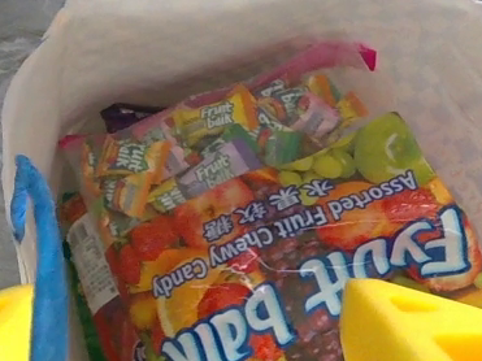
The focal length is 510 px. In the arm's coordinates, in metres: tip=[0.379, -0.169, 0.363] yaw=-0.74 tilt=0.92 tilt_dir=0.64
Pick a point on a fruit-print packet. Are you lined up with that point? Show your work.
Fruit-print packet: at (235, 275)
Where the gripper would land if lowered vertically: (101, 346)
Offset right in the image ≈ 0.059 m
Offset up in the image ≈ 0.031 m
Image right, in the arm's axes = (cos(yaw), sin(yaw)) = (cos(-0.74), sin(-0.74)) = (0.738, -0.674)
Image up, in the arm's axes = (-sin(yaw), cos(yaw)) = (0.674, 0.738)
Move = offset right · image right + offset up · image up = 0.059 · (0.738, -0.674) + 0.031 · (0.674, 0.738) = (0.064, -0.017) m
Goal = tip + move = (0.379, -0.169) + (0.064, -0.017) = (0.443, -0.186) m
Length of the move = √(0.064² + (-0.017)²) = 0.066 m
Lined up (within 0.02 m)? 0.066 ≥ 0.02, so no
